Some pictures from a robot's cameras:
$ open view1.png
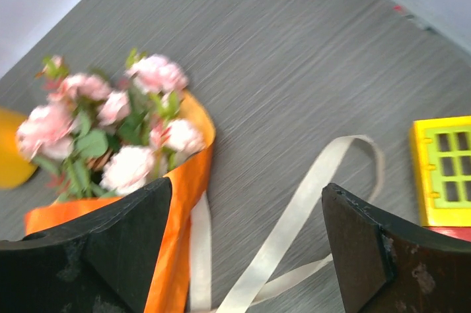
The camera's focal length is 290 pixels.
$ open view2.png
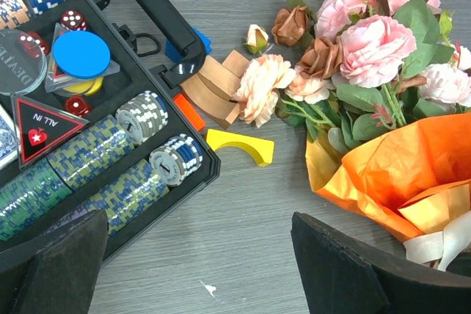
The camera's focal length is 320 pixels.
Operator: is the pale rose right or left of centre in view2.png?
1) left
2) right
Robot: 2
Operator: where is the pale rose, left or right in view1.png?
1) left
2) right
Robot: 1
